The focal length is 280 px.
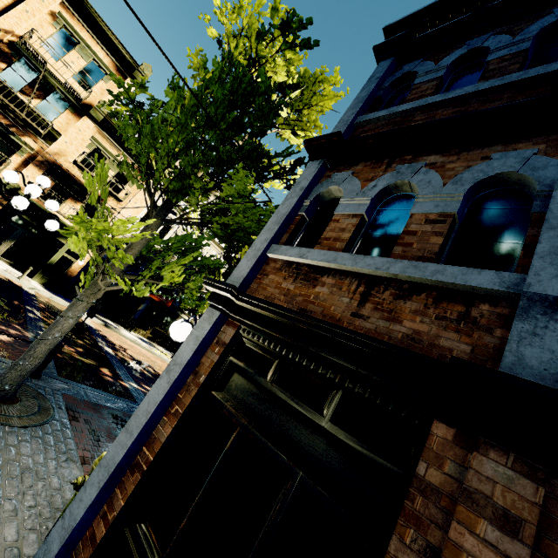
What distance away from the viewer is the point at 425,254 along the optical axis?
259cm

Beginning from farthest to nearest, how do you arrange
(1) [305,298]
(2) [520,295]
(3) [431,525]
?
(1) [305,298]
(2) [520,295]
(3) [431,525]

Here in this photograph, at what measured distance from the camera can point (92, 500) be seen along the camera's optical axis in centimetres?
282

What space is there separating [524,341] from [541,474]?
0.70m

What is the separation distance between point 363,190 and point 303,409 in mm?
2706

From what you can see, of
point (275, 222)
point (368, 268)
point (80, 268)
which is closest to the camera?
point (368, 268)

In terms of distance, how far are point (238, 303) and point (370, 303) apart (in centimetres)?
166

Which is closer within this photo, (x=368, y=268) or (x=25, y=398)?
(x=368, y=268)

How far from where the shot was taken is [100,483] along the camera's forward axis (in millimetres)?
2898

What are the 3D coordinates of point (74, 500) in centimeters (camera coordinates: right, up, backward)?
(-217, -235, -296)

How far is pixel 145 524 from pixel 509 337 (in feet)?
12.0

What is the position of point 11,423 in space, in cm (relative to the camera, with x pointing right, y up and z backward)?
(-429, -232, -448)

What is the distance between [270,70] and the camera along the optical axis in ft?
19.2

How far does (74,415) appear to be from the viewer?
19.3 ft

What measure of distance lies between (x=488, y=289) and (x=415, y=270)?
1.79 ft

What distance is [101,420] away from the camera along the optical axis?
635 cm

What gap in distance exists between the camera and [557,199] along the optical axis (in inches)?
81.9

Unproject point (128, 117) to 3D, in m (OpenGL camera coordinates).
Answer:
(-3.09, 3.32, -5.73)

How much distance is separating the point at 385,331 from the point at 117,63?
2425 centimetres

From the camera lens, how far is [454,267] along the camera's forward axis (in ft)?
7.48

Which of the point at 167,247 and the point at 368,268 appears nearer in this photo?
the point at 368,268

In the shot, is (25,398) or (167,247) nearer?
(25,398)

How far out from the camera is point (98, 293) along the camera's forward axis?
5.22 metres
